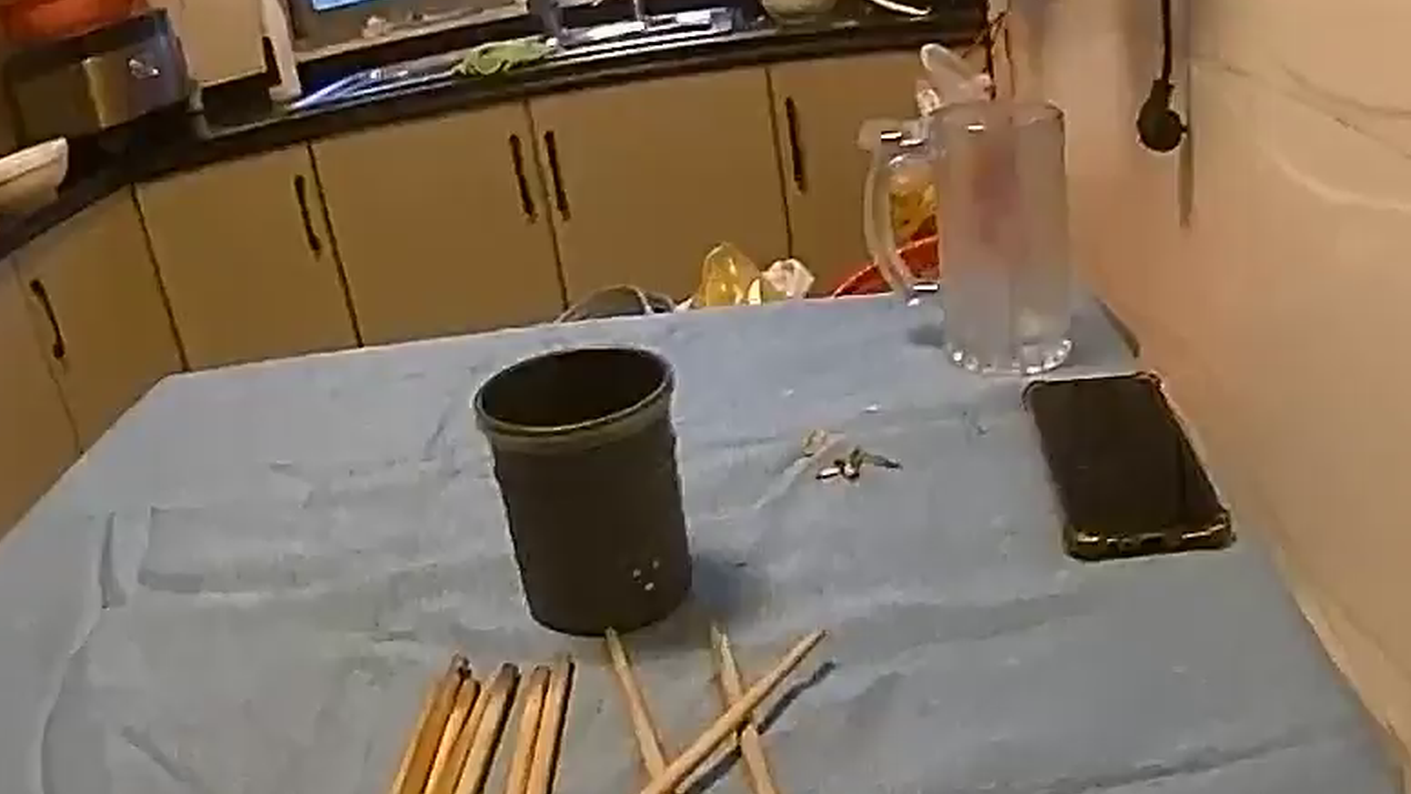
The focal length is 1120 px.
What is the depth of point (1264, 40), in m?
0.584
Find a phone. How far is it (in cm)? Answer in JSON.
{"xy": [1131, 483], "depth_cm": 48.6}
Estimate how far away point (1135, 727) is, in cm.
36.6
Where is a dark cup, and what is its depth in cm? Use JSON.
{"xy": [596, 434], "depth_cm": 42.0}
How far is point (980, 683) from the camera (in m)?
0.402
